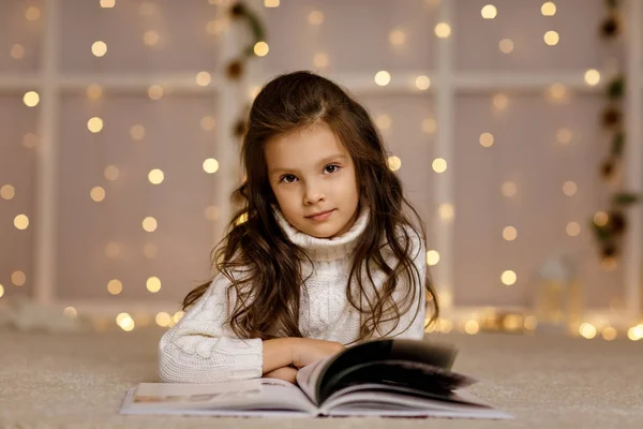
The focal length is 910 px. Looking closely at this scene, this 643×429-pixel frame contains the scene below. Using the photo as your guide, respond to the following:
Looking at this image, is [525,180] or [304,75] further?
[525,180]

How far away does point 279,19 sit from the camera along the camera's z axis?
3619 millimetres

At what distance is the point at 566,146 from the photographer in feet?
11.7

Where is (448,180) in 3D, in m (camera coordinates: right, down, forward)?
(0.49, -0.13, 3.52)

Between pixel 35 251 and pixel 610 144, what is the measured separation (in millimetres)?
2304

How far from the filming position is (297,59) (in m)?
3.61

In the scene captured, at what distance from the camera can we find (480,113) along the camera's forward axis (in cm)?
358

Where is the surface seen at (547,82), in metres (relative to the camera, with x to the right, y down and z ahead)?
(0.87, -0.51, 3.52)

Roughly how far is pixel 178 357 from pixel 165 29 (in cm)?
243

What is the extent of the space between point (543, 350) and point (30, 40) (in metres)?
2.46

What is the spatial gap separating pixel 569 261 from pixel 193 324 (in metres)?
2.21

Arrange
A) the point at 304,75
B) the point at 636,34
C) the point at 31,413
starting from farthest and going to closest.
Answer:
the point at 636,34 > the point at 304,75 > the point at 31,413

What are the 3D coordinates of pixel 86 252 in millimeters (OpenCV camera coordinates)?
(-943, 153, 3650)

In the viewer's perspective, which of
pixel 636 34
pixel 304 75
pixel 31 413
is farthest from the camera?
pixel 636 34

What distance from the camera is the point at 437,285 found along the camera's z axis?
3488 mm

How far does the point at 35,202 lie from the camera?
3668 mm

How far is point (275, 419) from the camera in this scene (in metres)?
1.13

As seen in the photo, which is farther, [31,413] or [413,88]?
[413,88]

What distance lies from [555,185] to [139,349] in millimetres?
1926

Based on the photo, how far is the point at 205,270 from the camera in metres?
3.62

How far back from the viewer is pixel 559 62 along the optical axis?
3.56 metres

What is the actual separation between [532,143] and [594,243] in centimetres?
46

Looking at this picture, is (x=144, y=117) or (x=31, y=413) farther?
(x=144, y=117)
